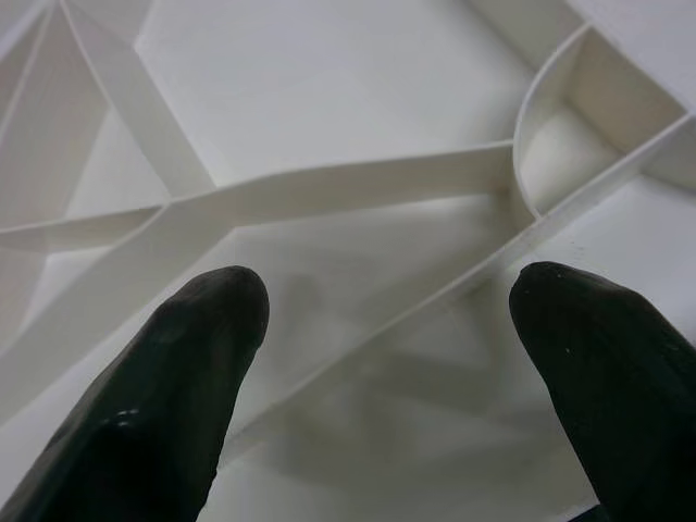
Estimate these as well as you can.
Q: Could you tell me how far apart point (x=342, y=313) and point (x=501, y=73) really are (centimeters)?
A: Approximately 8.2 centimeters.
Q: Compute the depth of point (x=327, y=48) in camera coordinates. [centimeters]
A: Estimated at 14.3 centimeters.
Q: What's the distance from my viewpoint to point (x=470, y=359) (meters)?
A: It's roughly 0.112 meters from the lens.
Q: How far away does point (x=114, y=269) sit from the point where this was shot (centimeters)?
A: It's 13.9 centimeters away.
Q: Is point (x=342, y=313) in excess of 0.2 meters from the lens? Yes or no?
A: No
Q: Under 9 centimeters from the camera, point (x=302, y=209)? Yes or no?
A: No
